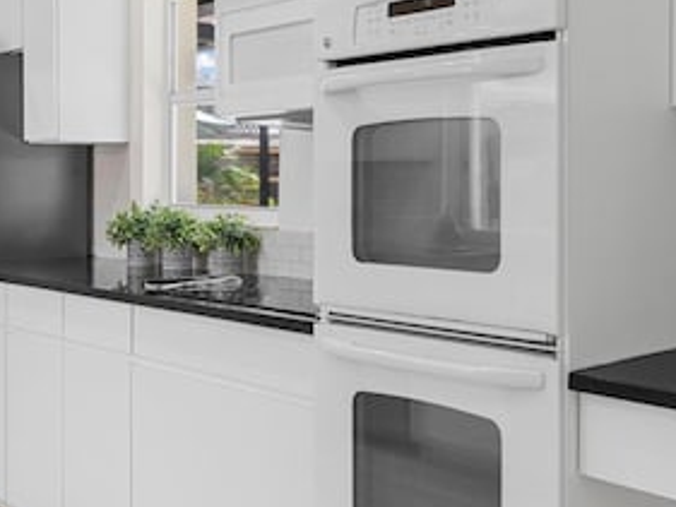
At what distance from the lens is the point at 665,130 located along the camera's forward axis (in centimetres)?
204

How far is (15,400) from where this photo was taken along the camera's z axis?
3739 millimetres

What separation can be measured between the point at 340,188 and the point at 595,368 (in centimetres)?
68

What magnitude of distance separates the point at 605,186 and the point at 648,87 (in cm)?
24

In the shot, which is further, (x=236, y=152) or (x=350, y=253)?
(x=236, y=152)

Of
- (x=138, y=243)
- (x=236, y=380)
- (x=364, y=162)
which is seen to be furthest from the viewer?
(x=138, y=243)

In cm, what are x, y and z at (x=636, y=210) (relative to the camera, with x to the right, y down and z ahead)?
(57, -8, 198)

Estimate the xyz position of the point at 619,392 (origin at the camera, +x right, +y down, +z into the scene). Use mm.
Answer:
(480, 237, 1791)

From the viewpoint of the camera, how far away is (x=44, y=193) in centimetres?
438

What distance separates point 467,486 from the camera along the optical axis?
6.71 ft

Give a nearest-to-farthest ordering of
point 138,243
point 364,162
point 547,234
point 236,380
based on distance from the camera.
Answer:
point 547,234, point 364,162, point 236,380, point 138,243

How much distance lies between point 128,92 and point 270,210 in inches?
39.4

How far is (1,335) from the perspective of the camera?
3820mm

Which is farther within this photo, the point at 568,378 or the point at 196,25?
the point at 196,25

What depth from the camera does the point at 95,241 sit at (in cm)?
457

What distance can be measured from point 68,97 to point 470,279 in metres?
2.57

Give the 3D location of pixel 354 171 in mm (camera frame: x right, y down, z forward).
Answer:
(37, -173, 2229)

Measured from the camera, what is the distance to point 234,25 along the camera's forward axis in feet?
9.96

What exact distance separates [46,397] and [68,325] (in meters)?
0.29

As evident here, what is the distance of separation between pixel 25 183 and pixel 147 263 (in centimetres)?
99

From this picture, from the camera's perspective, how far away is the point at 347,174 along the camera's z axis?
7.33 feet

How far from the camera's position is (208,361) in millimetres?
2760
